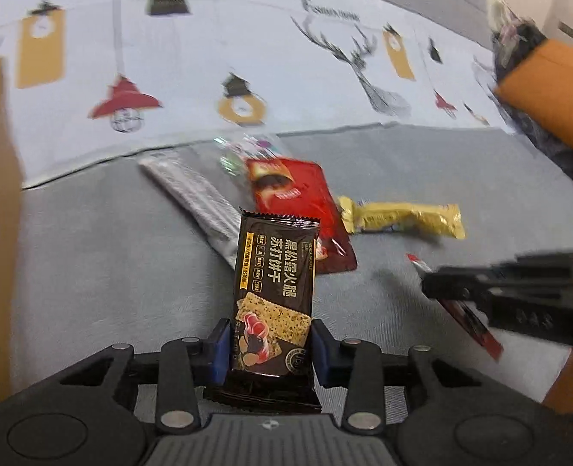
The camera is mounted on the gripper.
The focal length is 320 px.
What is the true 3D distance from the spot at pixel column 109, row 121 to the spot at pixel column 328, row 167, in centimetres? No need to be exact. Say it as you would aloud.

Twenty-four centimetres

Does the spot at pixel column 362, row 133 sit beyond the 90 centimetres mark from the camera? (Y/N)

N

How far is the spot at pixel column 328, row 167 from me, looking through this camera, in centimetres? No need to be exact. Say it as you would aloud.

Thirty-three centimetres

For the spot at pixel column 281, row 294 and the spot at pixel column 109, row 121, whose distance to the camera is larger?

The spot at pixel column 109, row 121

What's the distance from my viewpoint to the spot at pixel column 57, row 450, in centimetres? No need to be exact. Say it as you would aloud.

Four centimetres

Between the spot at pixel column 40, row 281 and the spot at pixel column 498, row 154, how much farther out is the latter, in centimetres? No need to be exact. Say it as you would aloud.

Thirty-seven centimetres

